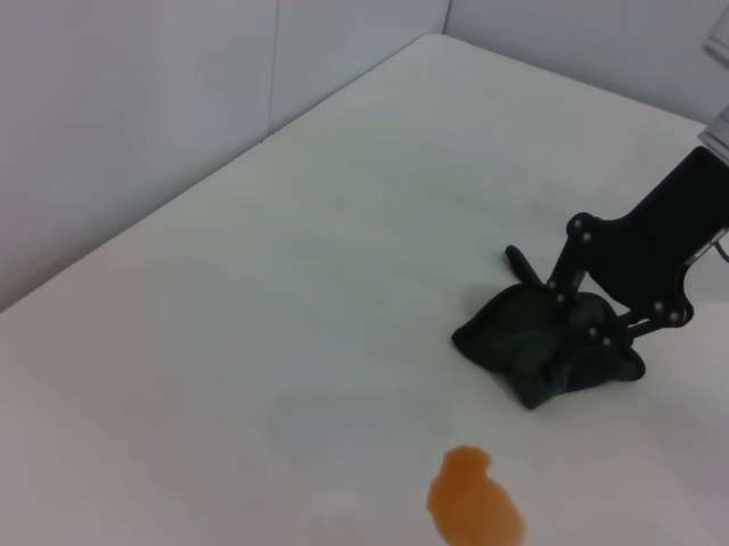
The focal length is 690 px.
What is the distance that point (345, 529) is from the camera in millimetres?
352

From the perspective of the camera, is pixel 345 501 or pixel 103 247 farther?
pixel 103 247

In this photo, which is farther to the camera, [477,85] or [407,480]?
[477,85]

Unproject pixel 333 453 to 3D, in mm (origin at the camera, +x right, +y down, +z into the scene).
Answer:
(-13, 98, 385)

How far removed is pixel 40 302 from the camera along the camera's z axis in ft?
1.42

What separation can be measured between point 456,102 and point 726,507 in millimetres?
479

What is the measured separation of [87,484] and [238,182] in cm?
28.4

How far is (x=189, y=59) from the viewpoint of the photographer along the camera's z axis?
482 mm

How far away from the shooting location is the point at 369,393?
1.383ft

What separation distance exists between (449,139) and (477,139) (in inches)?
1.22

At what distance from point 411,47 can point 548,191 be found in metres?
0.30

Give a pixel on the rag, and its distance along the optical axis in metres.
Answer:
(535, 358), 0.440 metres

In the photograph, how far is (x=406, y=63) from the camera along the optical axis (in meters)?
0.80

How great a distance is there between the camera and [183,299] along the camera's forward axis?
0.46 m

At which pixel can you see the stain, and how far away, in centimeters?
(477, 503), 37.7 centimeters

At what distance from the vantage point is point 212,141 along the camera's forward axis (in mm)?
557

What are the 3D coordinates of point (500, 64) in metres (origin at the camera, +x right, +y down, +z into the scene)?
(0.173, -0.257, 0.843)

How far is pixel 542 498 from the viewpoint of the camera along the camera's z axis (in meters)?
0.39

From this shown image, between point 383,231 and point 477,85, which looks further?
point 477,85
